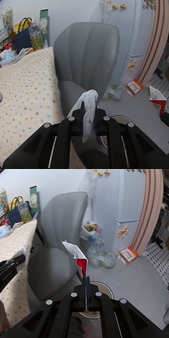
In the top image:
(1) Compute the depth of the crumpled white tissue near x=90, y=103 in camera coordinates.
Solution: 10.9 cm.
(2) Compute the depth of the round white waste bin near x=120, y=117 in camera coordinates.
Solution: 47.0 cm.
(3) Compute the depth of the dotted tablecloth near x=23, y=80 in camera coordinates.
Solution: 24.4 cm.
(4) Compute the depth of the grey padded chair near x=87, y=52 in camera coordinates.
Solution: 47.0 cm.
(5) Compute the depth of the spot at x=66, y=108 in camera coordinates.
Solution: 49.4 cm.
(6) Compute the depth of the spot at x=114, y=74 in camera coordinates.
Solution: 105.4 cm.
